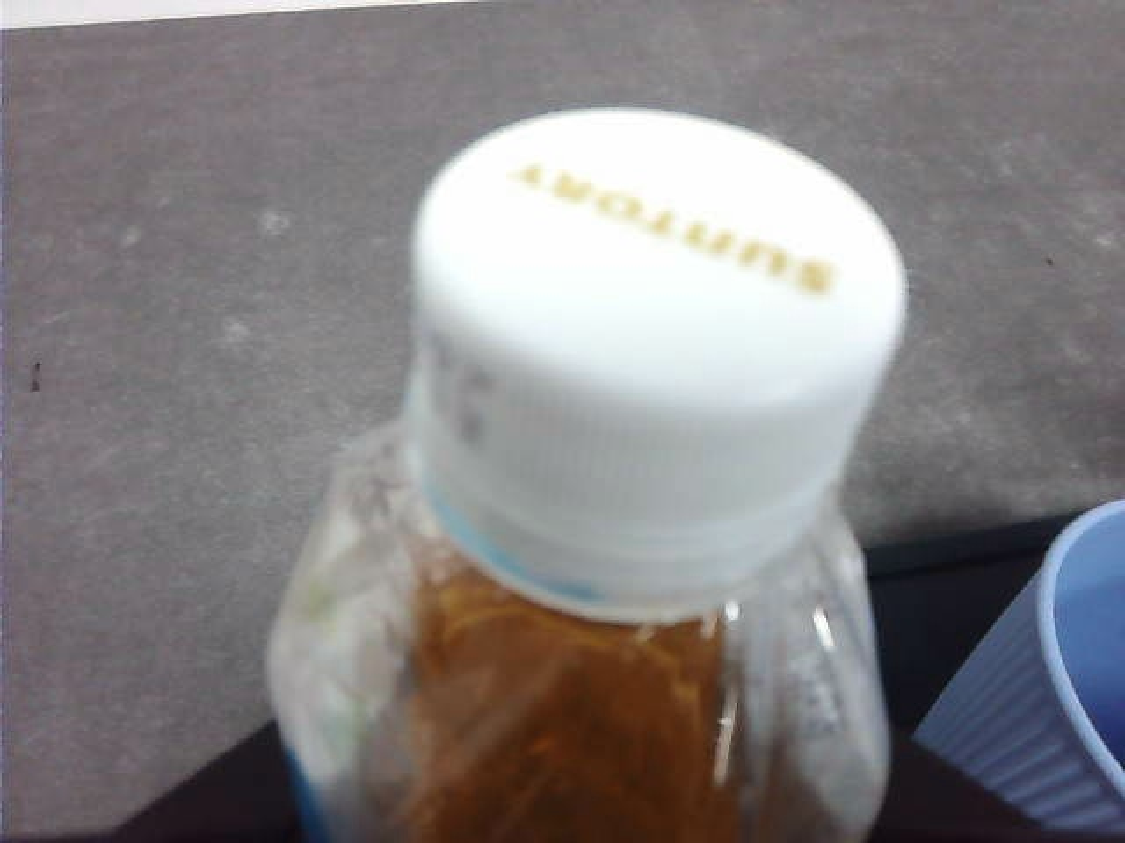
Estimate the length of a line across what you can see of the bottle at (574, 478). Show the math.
True size ≈ 19.2 cm
Opposite edges: (334, 470), (835, 488)
Size in pixels = √((835 - 334)² + (488 - 470)²) = 501 px
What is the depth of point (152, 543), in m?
0.281
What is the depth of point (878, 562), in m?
0.287
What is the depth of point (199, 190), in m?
0.395
